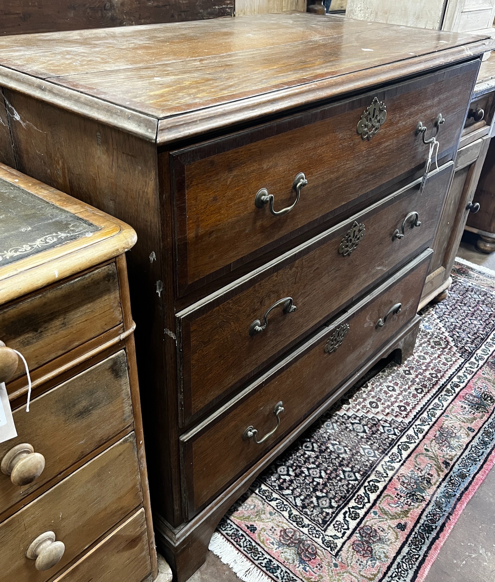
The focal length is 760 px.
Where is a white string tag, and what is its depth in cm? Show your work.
Location: (28, 379)
Endpoints: (19, 351), (28, 411)
Size in pixels = √((28 − 19)² + (411 − 351)²) = 61 px
True size ≈ 8.6 cm
Distance = focal length × true size / size in pixels = 760 × 8.6 / 61 = 107.1 cm
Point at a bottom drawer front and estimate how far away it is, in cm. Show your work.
Location: (297, 386)
Endpoints: (188, 482), (430, 258)
Size in pixels = √((430 − 188)² + (482 − 258)²) = 330 px
True size ≈ 75.2 cm
Distance = focal length × true size / size in pixels = 760 × 75.2 / 330 = 173.2 cm
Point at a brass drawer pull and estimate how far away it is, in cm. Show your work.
Location: (271, 198)
Endpoints: (257, 208), (307, 182)
Size in pixels = √((307 − 257)² + (208 − 182)²) = 56 px
True size ≈ 9.9 cm
Distance = focal length × true size / size in pixels = 760 × 9.9 / 56 = 134.4 cm
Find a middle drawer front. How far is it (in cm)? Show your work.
Location: (307, 288)
Endpoints: (181, 376), (451, 171)
Size in pixels = √((451 − 181)² + (376 − 171)²) = 339 px
True size ≈ 69.8 cm
Distance = focal length × true size / size in pixels = 760 × 69.8 / 339 = 156.5 cm
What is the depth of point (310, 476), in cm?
187.3
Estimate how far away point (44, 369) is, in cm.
112.5
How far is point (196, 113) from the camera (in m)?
1.172
